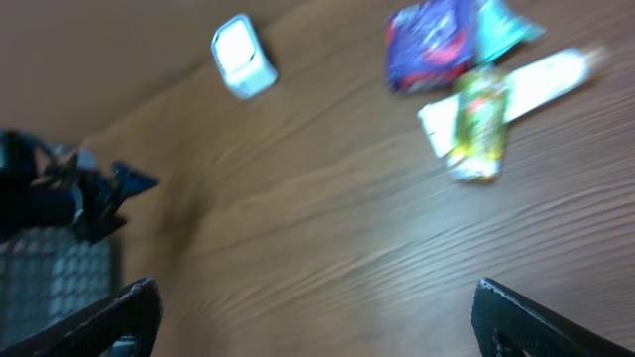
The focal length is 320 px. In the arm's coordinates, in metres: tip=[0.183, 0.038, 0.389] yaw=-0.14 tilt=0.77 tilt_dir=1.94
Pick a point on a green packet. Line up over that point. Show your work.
Green packet: at (474, 158)
Going straight down, the gripper lands at: (439, 261)
Gap right in the picture ≈ 0.057 m
Gap up in the picture ≈ 0.131 m
Picture right, in the arm's axes = (cos(yaw), sin(yaw)) = (cos(-0.14), sin(-0.14)) = (0.990, -0.140)
Picture up, in the arm's axes = (-sin(yaw), cos(yaw)) = (0.140, 0.990)
Move = gap right × picture right + gap up × picture up = 0.057 × (0.990, -0.140) + 0.131 × (0.140, 0.990) = (0.075, 0.122) m
New position = tip + move = (0.183, 0.038) + (0.075, 0.122) = (0.258, 0.160) m
Distance to move = √(0.075² + 0.122²) = 0.143 m
Lined up already (within 0.02 m)? 0.143 ≥ 0.02, so no
